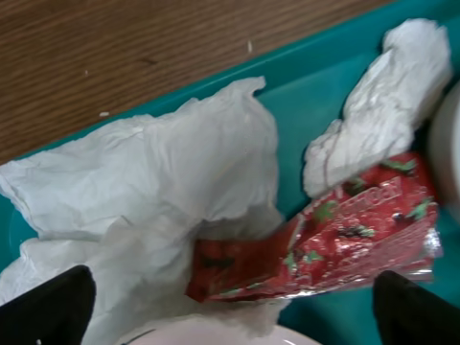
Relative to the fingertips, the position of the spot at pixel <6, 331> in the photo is lower.
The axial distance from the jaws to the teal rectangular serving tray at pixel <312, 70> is 4.4 inches.
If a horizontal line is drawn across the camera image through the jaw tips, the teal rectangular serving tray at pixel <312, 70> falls above it.
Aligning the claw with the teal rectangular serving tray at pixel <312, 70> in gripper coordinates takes 1.7 inches right and 1.9 inches up.
